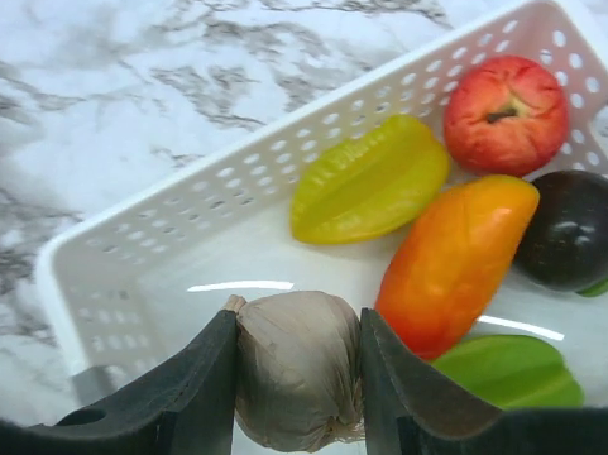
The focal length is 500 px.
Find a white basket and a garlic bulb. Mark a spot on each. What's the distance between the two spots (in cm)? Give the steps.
White basket: at (135, 278), depth ~ 31.0 cm
Garlic bulb: at (298, 393), depth ~ 13.3 cm
Difference in the image plane ~ 11.3 cm
Depth difference = 31.0 - 13.3 = 17.7 cm
Distance = sqrt(difference in the image plane**2 + depth difference**2) = sqrt(11.3**2 + 17.7**2) = 21.0 cm
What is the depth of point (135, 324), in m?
0.29
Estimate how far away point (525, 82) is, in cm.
25.1
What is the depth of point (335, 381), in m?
0.14
